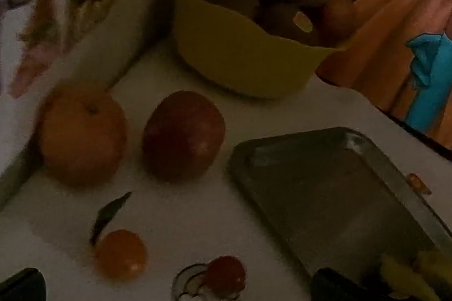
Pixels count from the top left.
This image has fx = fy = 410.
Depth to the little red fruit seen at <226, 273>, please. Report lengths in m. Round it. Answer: I'd say 0.25 meters.
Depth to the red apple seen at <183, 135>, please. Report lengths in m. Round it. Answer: I'd say 0.28 meters.
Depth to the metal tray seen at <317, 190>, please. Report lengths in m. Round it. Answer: I'd say 0.37 meters.
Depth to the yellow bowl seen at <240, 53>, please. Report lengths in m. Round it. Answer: I'd say 0.38 meters.
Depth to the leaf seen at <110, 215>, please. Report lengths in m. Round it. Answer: I'd say 0.25 meters.
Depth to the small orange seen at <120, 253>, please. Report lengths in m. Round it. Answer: I'd say 0.23 meters.
